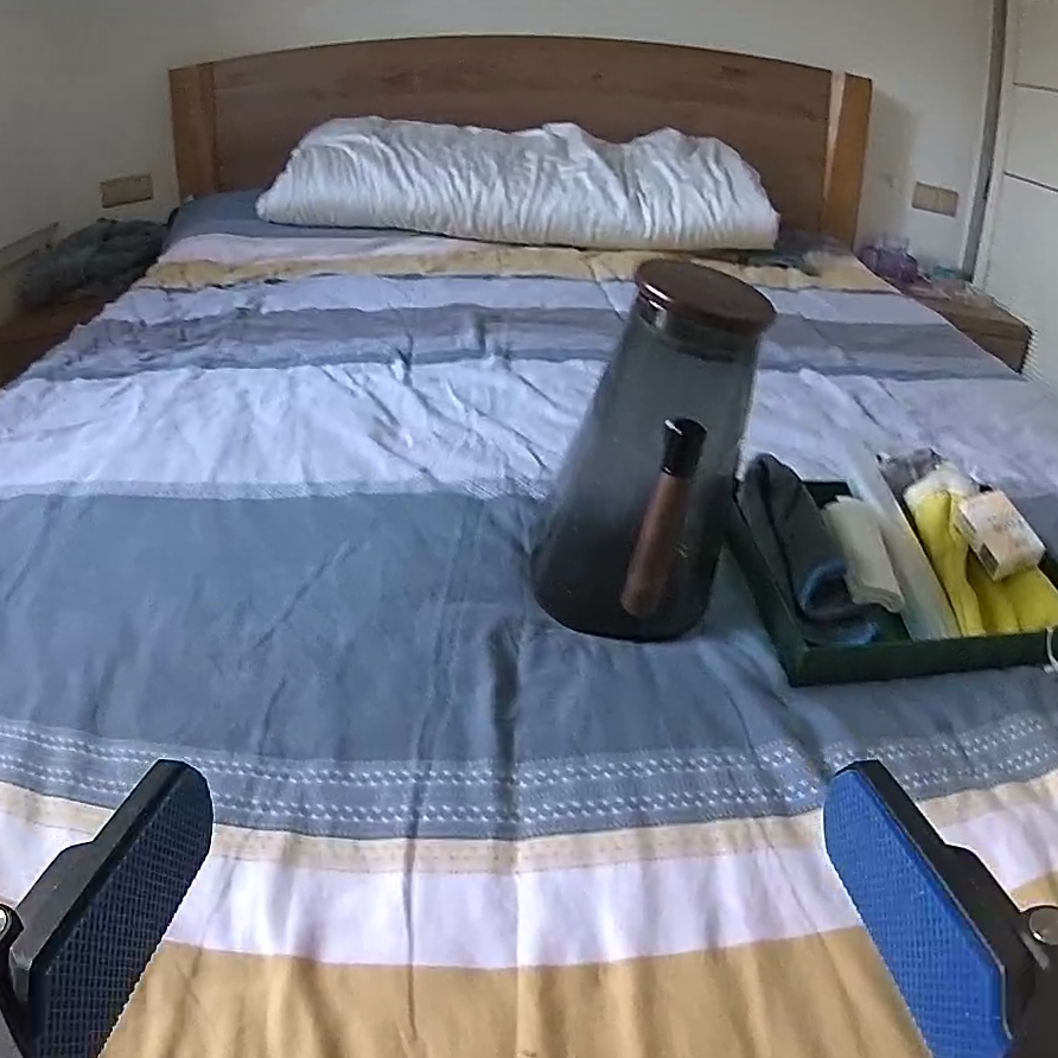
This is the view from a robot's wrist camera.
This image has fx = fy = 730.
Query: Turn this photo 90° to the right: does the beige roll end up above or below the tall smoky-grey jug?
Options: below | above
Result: below
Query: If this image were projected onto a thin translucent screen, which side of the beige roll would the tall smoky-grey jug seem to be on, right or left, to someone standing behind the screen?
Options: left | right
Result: right
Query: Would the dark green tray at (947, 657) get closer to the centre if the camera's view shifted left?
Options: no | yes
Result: no
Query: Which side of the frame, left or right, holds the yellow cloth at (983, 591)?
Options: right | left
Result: right
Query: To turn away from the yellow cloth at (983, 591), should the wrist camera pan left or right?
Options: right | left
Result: left
